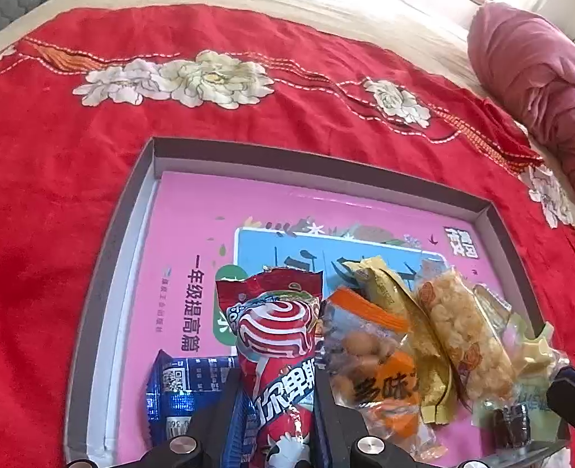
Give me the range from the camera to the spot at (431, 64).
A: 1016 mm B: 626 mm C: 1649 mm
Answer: B: 626 mm
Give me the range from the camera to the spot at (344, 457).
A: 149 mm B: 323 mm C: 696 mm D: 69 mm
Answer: D: 69 mm
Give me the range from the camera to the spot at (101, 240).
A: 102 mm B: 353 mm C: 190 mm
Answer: C: 190 mm
